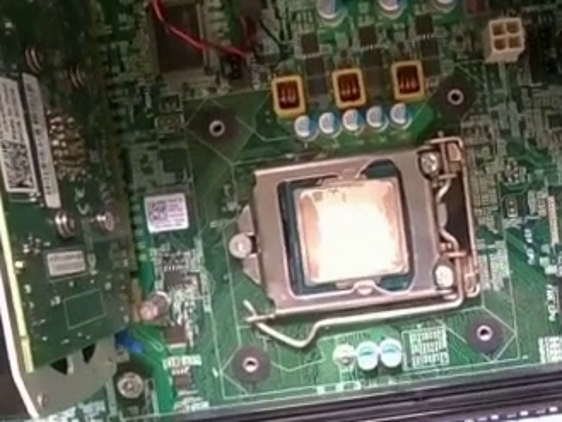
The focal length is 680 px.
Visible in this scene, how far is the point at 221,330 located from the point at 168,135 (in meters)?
0.063

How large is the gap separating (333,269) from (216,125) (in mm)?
58

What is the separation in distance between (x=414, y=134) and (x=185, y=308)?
0.091 metres

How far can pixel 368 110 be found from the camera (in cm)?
21.1

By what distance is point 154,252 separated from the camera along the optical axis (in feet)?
0.721

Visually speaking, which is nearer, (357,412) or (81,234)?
(81,234)

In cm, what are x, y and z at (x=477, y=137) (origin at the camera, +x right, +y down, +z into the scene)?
(6.2, -2.3, 20.8)

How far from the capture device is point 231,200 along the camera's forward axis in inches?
8.53

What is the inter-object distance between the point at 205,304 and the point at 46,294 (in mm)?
65

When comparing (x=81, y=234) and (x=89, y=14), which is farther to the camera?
(x=89, y=14)

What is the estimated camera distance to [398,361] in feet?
0.663

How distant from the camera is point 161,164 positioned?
0.721ft

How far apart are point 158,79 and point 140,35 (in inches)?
0.58

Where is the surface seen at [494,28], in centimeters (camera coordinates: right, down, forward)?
(6.4, -5.5, 19.9)

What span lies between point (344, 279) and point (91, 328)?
7.4 centimetres

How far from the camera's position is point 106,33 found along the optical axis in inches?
8.74

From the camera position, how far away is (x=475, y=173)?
208mm

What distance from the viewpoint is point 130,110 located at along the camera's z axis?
221mm

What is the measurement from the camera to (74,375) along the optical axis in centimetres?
17.5

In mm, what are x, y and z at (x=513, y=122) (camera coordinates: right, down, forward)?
(73, -28, 207)

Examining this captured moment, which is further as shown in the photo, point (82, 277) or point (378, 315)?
point (378, 315)
